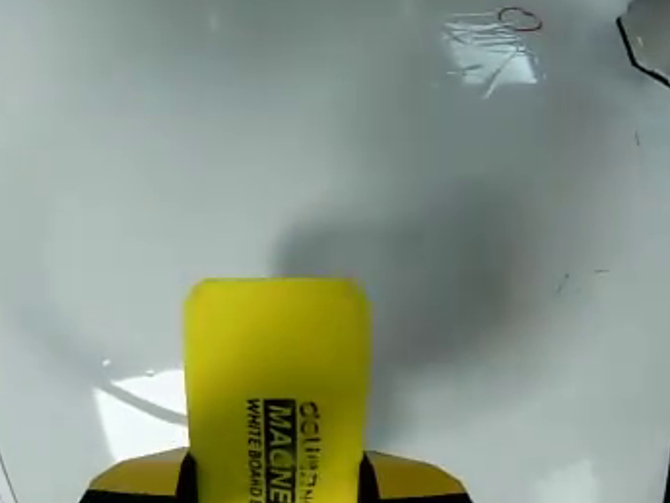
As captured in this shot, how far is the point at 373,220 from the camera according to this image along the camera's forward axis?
190 mm

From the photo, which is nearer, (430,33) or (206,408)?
(206,408)

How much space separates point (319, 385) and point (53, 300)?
0.156 meters

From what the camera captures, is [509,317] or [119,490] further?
[509,317]

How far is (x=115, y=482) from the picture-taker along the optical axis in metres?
0.069

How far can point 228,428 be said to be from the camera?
0.292ft

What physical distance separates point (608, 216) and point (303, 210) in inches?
7.17

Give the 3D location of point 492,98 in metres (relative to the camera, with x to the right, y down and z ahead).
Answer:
(0.089, -0.085, 0.206)

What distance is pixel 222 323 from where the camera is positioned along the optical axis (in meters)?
0.092

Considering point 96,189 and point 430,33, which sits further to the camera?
point 430,33

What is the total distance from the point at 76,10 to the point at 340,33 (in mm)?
166

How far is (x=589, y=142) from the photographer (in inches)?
8.32

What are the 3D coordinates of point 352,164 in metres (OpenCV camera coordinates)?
(0.009, -0.041, 0.192)

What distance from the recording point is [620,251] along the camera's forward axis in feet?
0.676

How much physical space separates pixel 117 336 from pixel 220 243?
0.220ft

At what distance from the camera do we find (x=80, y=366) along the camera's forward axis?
0.546 feet

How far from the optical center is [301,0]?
201 millimetres

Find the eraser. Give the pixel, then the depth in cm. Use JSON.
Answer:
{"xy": [272, 389], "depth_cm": 9.2}
